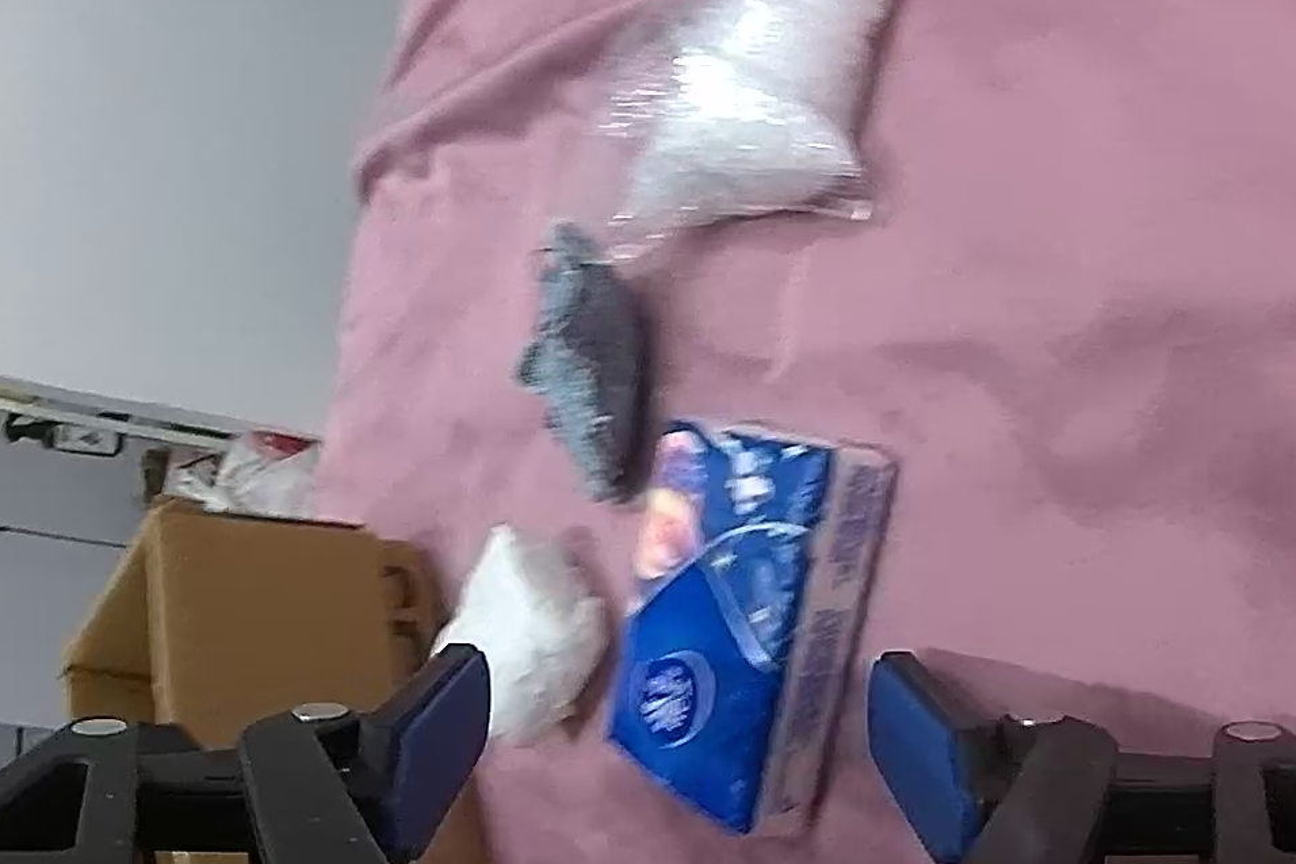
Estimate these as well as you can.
> How long is the blue tissue pack at (x=763, y=524), as best you can tell?
67 mm
> Who is nearer to the camera, the blue tissue pack at (x=763, y=524) or the cardboard box at (x=221, y=622)?
the blue tissue pack
